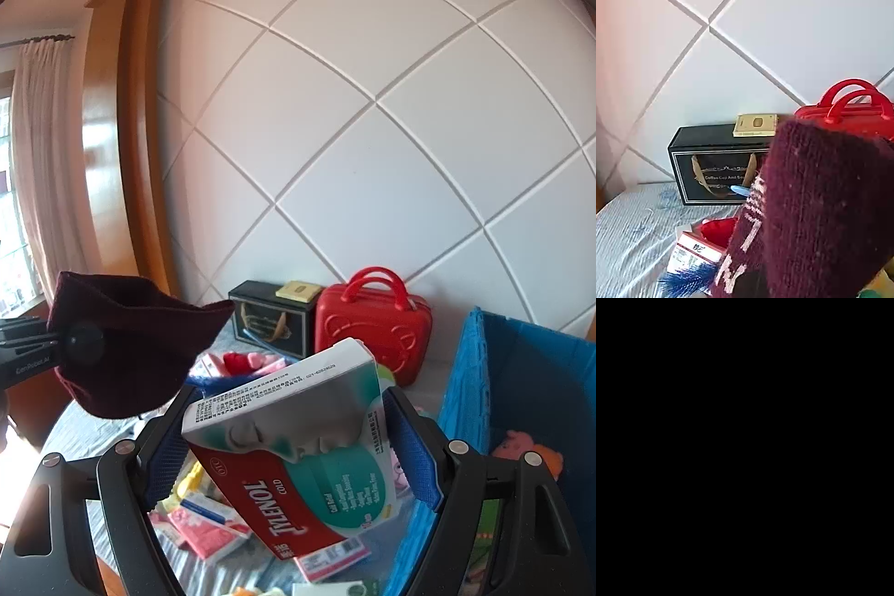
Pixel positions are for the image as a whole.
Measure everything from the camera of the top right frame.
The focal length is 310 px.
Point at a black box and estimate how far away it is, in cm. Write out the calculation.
Pixel: (715, 166)
Edge pixels: (718, 124), (722, 205)
Size in the image = √((722 - 718)² + (205 - 124)²) = 81 px
Real size ≈ 20.6 cm
Distance = focal length · real size / size in the image = 310 · 20.6 / 81 = 78.8 cm
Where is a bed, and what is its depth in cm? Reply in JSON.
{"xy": [600, 281], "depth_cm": 57.7}
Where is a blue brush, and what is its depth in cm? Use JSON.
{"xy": [688, 278], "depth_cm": 52.0}
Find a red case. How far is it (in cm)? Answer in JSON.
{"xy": [861, 118], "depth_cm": 66.8}
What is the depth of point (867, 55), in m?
0.727
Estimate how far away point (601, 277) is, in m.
0.587
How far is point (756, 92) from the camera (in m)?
0.768
